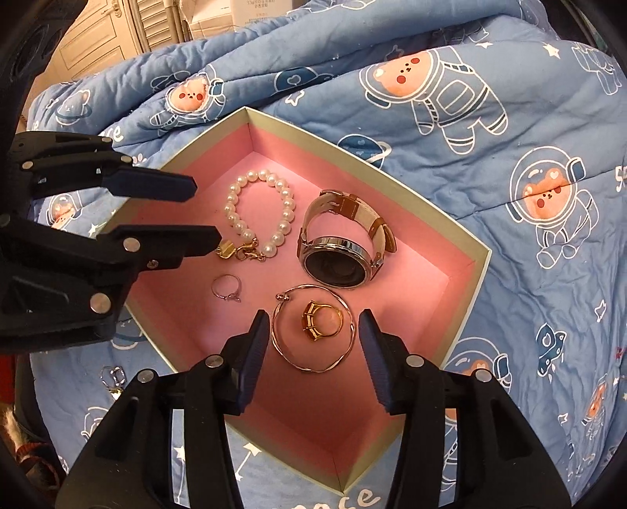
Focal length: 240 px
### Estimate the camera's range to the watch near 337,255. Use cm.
12.3 centimeters

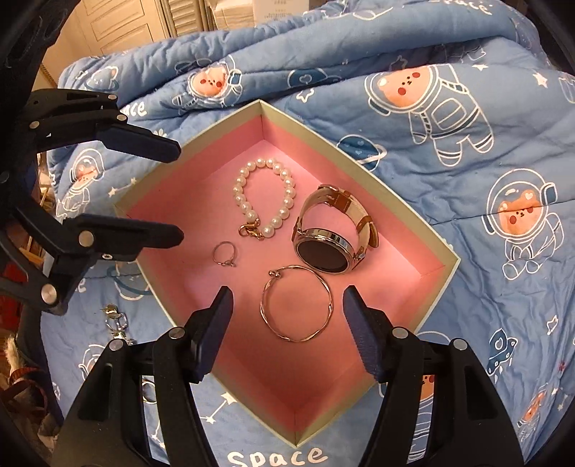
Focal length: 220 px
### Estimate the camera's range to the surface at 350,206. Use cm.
16.4 centimeters

